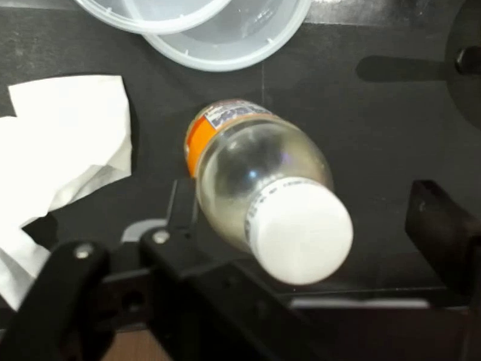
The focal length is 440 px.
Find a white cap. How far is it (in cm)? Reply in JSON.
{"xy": [299, 220], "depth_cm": 14.5}
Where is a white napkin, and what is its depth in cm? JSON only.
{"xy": [20, 164], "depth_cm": 26.1}
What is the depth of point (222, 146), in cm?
19.1
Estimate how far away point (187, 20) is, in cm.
25.6
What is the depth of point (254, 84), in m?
0.283
